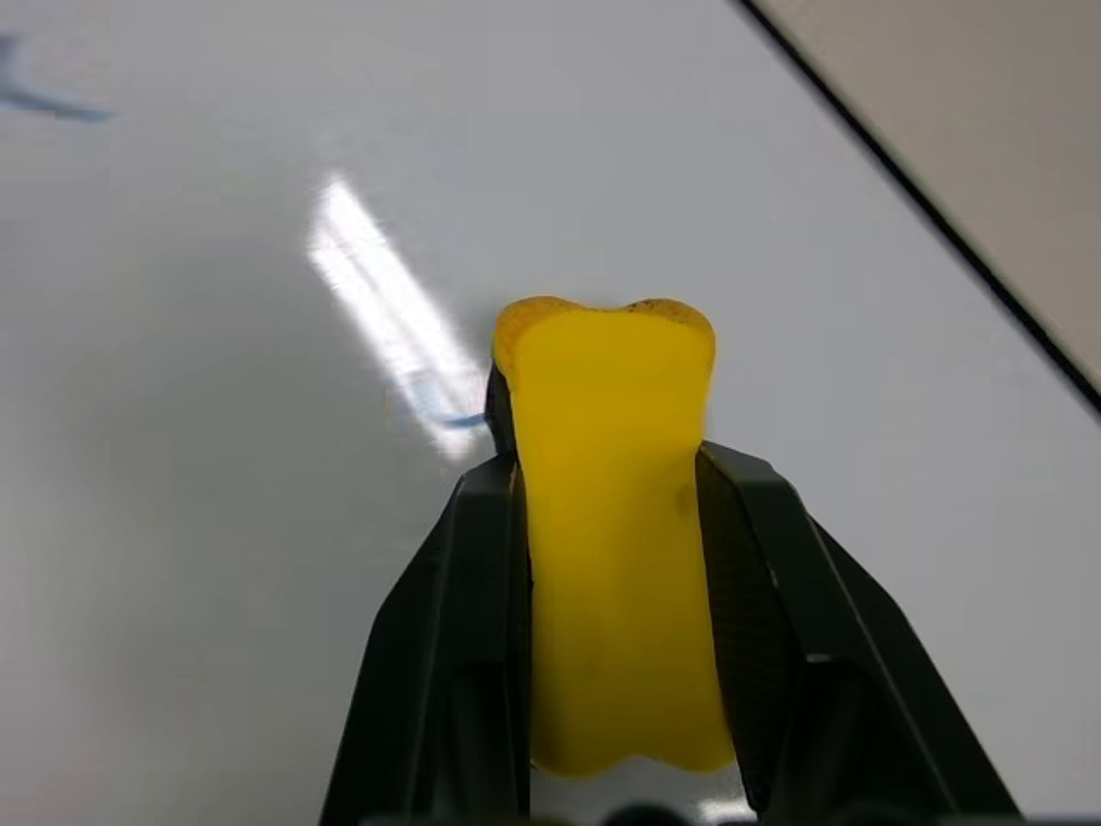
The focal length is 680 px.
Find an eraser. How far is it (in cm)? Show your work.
Location: (606, 518)
Edge pixels: (603, 309), (624, 759)
Span in pixels = sqrt((624 - 603)^2 + (759 - 309)^2) = 450 px
Physical span: about 5.9 cm
Distance = focal length * physical span / span in pixels = 680 * 5.9 / 450 = 8.9 cm
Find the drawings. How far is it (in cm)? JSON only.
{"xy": [451, 419], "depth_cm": 11.8}
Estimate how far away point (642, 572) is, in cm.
8.9
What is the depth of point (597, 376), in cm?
9.6
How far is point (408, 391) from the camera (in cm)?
11.8
